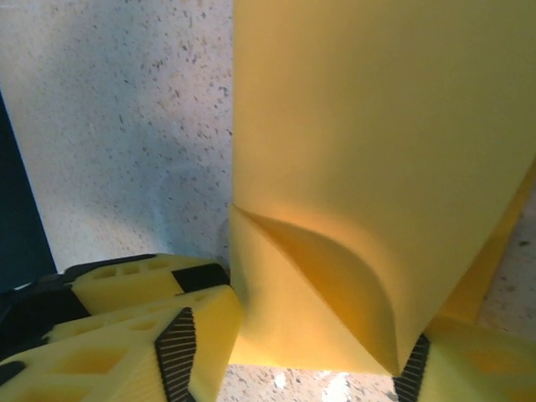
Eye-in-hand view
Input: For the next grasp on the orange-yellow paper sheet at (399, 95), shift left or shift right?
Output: Right.
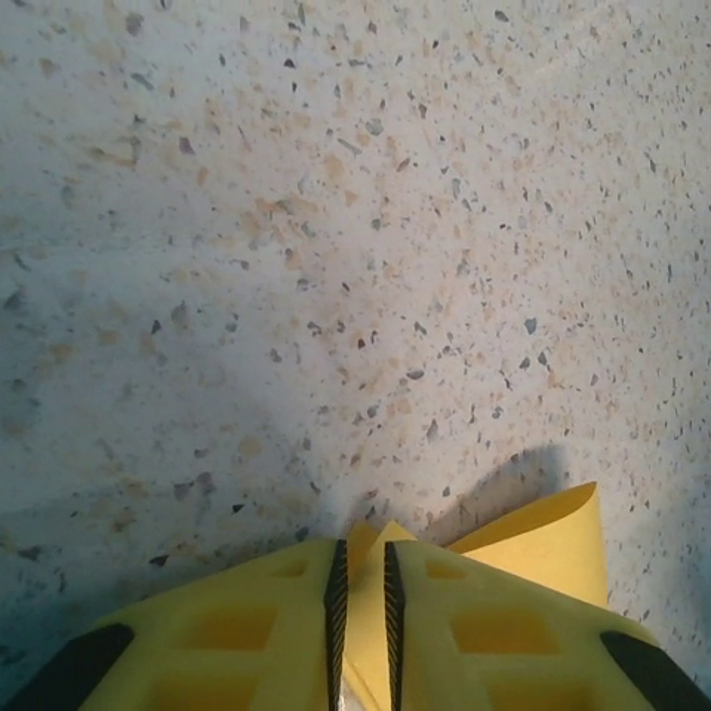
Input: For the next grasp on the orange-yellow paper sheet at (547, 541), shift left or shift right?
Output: Right.
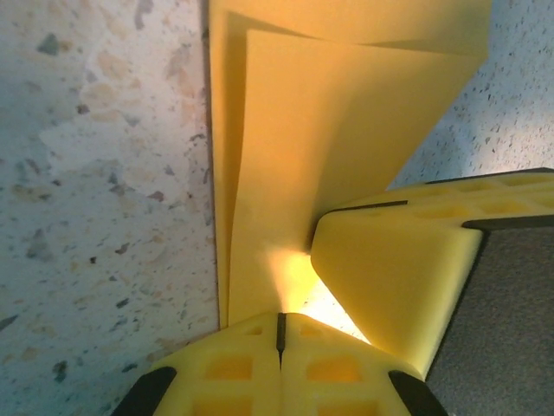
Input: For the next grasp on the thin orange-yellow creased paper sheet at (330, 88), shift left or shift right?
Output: Right.
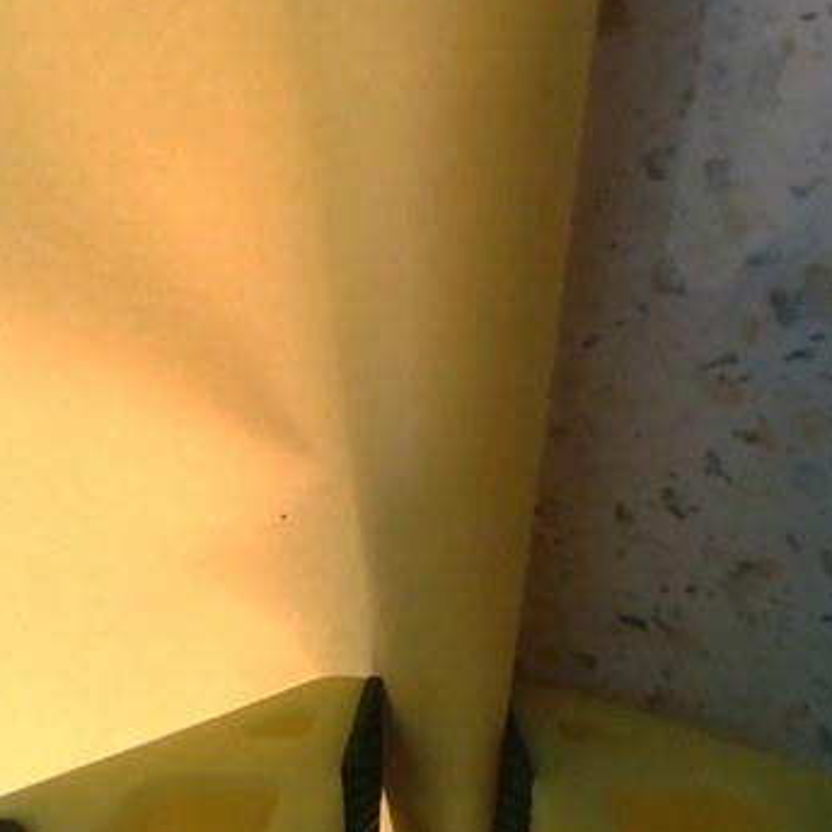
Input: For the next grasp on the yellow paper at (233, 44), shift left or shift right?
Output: Left.
